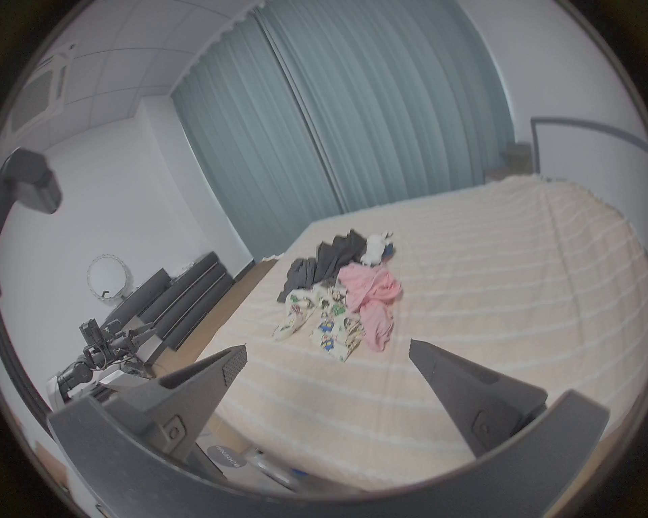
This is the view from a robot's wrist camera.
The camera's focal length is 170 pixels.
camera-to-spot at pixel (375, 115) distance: 112.9 cm
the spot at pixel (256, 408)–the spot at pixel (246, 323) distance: 39.9 cm
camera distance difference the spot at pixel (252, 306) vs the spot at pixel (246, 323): 11.4 cm
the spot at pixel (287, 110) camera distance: 128.0 cm
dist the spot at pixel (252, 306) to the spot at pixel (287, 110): 165.6 cm
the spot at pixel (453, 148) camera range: 106.8 cm
